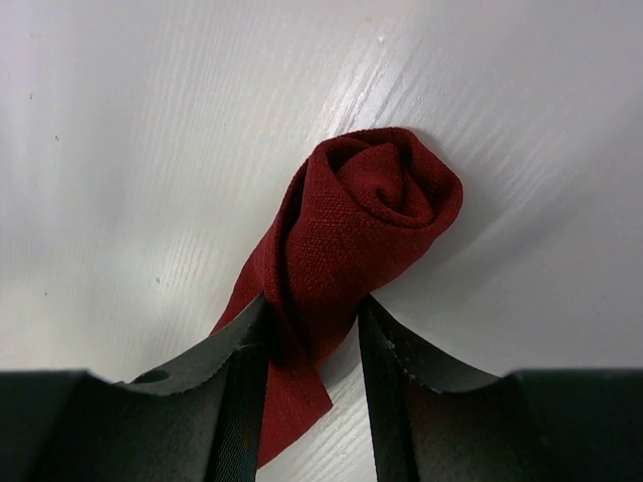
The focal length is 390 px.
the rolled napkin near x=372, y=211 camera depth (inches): 4
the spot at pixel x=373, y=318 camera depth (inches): 4
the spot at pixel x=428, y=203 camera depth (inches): 5
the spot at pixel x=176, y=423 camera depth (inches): 2
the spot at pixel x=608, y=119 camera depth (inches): 4
